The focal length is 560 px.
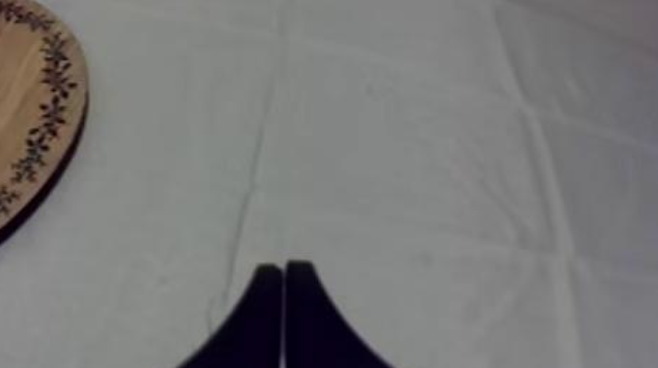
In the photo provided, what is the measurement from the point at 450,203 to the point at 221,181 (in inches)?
6.12

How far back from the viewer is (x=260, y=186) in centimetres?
34.2

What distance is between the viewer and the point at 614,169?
45.9 cm

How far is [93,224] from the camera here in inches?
11.49

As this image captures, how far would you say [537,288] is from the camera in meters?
0.346

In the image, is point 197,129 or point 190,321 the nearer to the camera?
point 190,321

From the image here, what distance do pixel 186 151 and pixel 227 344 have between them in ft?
0.916

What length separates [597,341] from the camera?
0.328 meters

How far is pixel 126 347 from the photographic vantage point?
0.826ft

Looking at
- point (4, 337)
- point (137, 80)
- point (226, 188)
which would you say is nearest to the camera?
point (4, 337)

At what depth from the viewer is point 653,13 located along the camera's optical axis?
614mm

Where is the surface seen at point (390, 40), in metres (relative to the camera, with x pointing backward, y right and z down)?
(-0.492, 0.056, -0.130)

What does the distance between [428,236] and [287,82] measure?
15.8 cm

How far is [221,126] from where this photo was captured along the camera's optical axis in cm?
36.9

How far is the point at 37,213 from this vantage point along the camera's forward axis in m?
0.285

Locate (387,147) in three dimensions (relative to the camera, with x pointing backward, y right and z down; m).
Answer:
(-0.397, 0.042, -0.026)

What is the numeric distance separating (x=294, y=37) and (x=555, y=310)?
0.978 ft

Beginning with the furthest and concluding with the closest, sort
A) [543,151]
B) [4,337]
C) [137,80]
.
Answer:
1. [543,151]
2. [137,80]
3. [4,337]

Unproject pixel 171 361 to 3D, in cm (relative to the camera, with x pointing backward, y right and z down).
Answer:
(-25.4, -7.6, 8.8)

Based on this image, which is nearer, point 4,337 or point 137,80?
point 4,337

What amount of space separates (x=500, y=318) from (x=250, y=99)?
8.94 inches

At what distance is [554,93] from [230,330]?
503mm

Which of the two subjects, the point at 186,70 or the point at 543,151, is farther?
the point at 543,151
